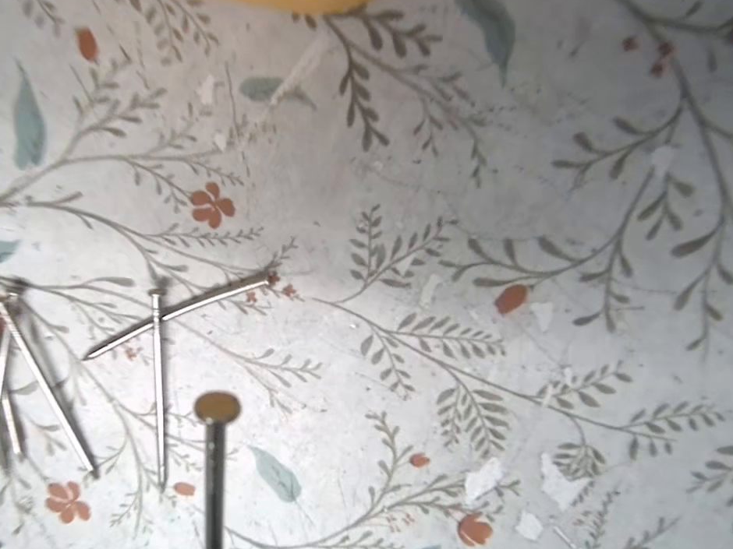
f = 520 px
Q1. Depth reading at pixel column 543, row 347? Roughly is fine. Reply in plain English.
A1. The distance from the camera to pixel column 543, row 347 is 19 cm.

Q2. From pixel column 693, row 426, how far is pixel column 155, row 345? Roughly is fine. Reply in plain English.
A2. The real-world distance between pixel column 693, row 426 and pixel column 155, row 345 is approximately 18 cm.

Q3. Is pixel column 140, row 128 set back farther from the camera than pixel column 693, row 426?
A3. no

Q4. distance from pixel column 140, row 128 to pixel column 729, row 25? Roughly is fine. Reply in plain English.
A4. A straight line from pixel column 140, row 128 to pixel column 729, row 25 would be 17 cm long.

Q5. how far apart pixel column 504, row 441 and pixel column 33, row 441
Roughly is fine. Reply in plain English.
A5. The estimated distance from pixel column 33, row 441 to pixel column 504, row 441 is 17 cm.

Q6. Pixel column 33, row 441 — depth? Roughly is fine. Reply in plain English.
A6. The camera is separated from pixel column 33, row 441 by 17 cm.

Q7. Range to pixel column 729, row 25? Roughly is fine. Reply in plain English.
A7. The z-distance from the camera to pixel column 729, row 25 is 19 cm.

Q8. Camera-to-pixel column 504, row 441 range? Roughly is fine. Reply in plain English.
A8. The picture puts pixel column 504, row 441 at a depth of 20 cm.

